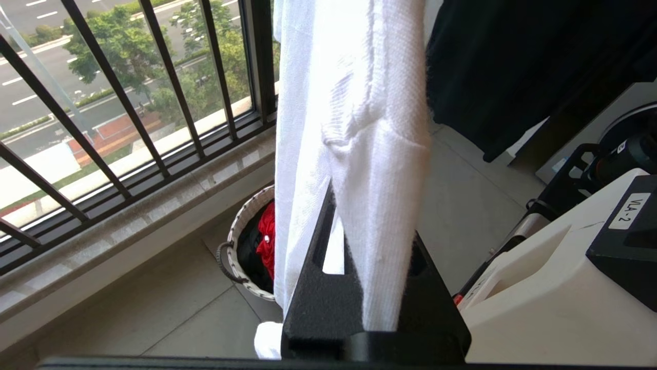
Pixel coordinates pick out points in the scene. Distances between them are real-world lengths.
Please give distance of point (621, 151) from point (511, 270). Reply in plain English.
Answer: Roughly 28.8 cm.
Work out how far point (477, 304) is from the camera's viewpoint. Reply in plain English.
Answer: 35.1 cm from the camera.
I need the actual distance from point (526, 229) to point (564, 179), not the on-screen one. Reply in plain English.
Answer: Around 13.9 cm, point to point.
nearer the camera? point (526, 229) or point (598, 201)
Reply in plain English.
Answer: Point (598, 201) is in front.
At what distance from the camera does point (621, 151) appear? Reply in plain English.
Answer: It's about 48.6 cm away.
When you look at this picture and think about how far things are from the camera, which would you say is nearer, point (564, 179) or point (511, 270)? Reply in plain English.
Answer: It's point (511, 270).
